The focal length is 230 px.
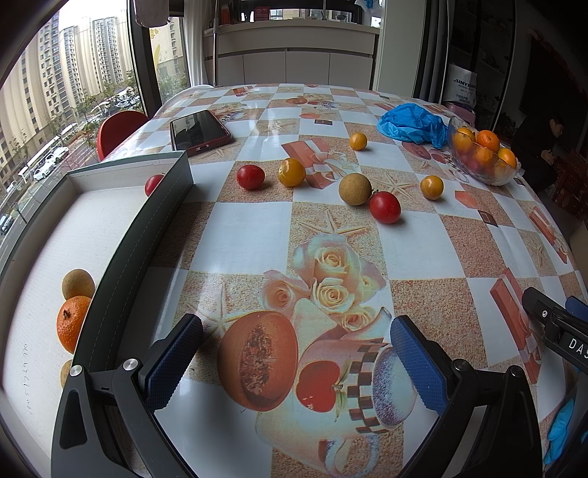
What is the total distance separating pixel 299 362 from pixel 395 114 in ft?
1.10

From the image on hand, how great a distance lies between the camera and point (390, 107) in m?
0.38

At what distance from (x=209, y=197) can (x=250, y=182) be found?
38 mm

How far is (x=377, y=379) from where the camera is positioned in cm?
9.4

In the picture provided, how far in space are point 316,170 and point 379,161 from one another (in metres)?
0.07

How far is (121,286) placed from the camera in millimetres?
101

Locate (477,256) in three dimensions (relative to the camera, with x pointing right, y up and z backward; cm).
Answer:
(14.6, -0.4, -14.0)

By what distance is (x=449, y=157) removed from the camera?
0.819 ft

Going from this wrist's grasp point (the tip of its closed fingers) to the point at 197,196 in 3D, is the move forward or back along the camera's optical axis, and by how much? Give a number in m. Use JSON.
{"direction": "forward", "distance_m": 0.047}

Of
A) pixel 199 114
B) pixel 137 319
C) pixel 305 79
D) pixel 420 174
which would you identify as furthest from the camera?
pixel 305 79

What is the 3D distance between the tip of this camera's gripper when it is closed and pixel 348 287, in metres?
0.03

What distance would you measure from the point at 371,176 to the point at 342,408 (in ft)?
0.62

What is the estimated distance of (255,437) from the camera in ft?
0.25

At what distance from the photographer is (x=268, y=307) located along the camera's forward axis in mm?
119

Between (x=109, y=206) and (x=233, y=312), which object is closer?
(x=233, y=312)

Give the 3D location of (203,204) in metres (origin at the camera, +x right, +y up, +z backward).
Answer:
(-0.075, 0.038, -0.170)

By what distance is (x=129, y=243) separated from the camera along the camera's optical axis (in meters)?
0.11

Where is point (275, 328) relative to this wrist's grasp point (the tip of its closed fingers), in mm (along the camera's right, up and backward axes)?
(-11, -5, 19)

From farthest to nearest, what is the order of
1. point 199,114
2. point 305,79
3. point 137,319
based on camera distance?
point 305,79, point 199,114, point 137,319

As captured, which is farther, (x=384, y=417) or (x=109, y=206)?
(x=109, y=206)

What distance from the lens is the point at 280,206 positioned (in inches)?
6.58

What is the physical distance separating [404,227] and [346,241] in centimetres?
5.0

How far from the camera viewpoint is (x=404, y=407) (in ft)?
0.27

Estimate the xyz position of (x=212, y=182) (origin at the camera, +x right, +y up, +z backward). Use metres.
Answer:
(-0.076, 0.062, -0.189)

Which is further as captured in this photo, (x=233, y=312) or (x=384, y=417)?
(x=233, y=312)

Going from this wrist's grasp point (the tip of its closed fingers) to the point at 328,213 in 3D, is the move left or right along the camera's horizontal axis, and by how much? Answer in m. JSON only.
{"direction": "right", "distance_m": 0.024}

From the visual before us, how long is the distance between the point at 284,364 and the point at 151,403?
2.57 inches
